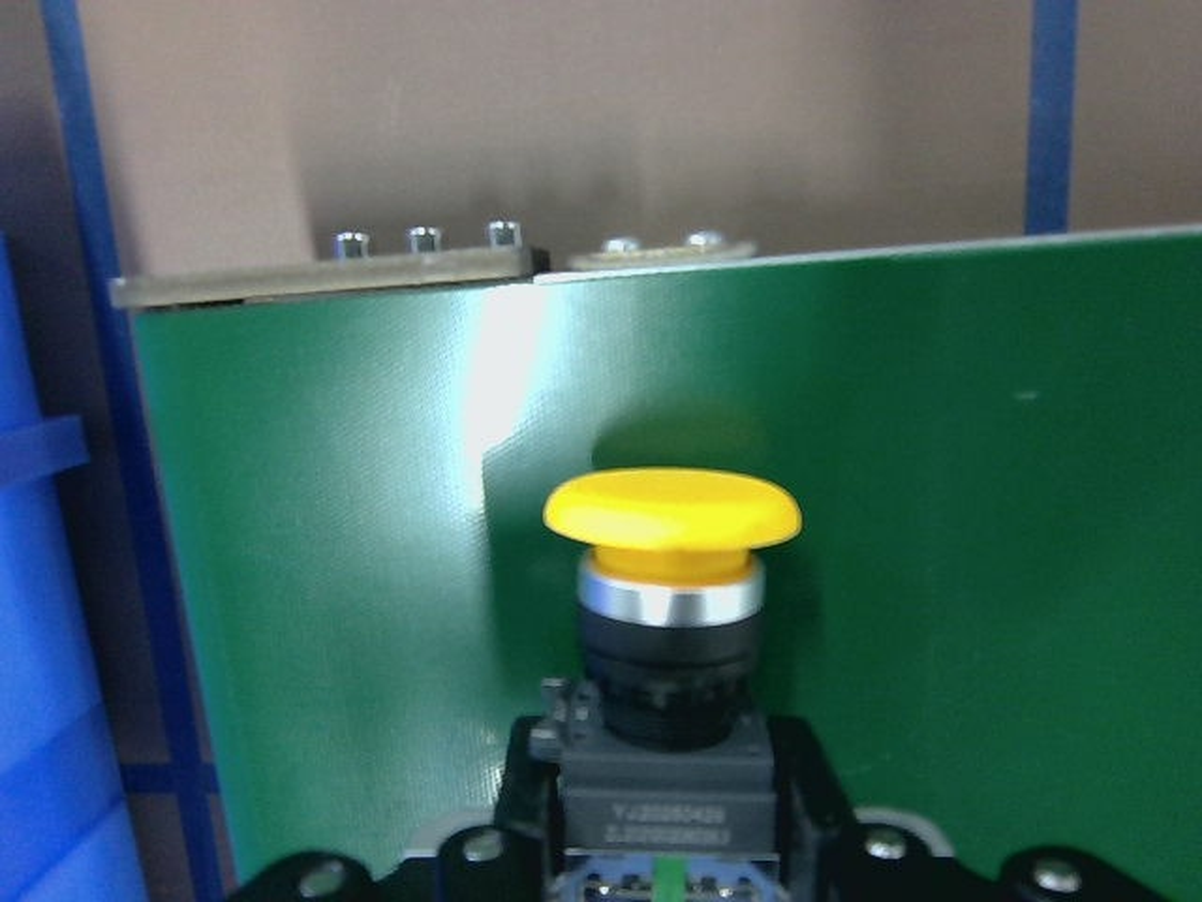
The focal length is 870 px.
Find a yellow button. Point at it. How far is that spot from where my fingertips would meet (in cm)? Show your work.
Where the fingertips would meet: pixel (673, 767), depth ~ 16.0 cm
Yellow button: pixel (662, 525), depth ~ 13.4 cm
Ahead = object depth - fingertip depth = 13.4 - 16.0 = -2.6 cm
Right of the fingertips ~ -0.4 cm
Down from the fingertips ~ -4.7 cm
Straight-line distance = sqrt(ahead**2 + right**2 + down**2) = sqrt((-2.6)**2 + (-0.4)**2 + (-4.7)**2) = 5.4 cm
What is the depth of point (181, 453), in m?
0.165
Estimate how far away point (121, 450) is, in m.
0.240
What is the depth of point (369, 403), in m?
0.160
